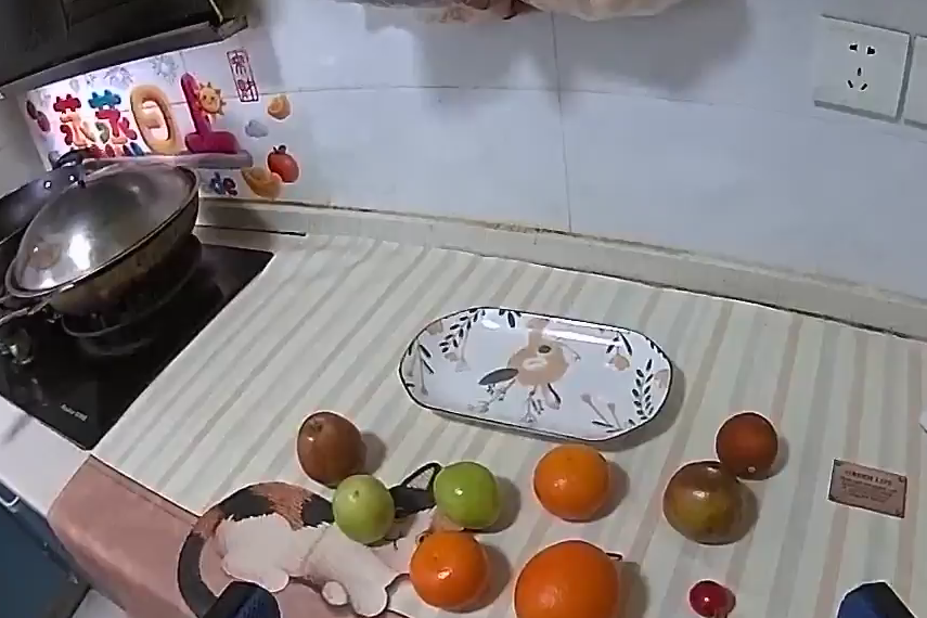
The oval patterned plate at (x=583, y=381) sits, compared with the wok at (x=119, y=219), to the right in the photo.
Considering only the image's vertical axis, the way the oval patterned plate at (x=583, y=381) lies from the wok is down.
